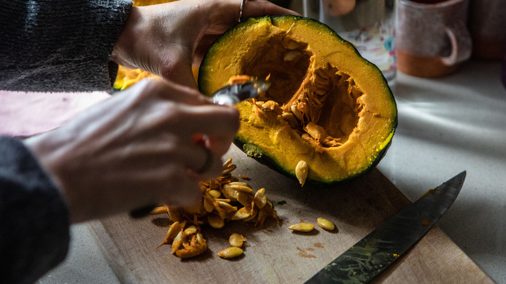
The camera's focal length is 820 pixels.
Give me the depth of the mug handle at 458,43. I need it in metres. Around 0.844m.
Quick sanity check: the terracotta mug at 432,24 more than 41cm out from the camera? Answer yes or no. yes
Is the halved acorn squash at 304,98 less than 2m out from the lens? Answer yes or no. yes
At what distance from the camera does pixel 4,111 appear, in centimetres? 82.9cm or so.
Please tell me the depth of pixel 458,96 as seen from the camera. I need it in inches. Pixel 458,96 sits about 34.1in away.
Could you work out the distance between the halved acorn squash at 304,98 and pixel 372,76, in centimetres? approx 6.8cm
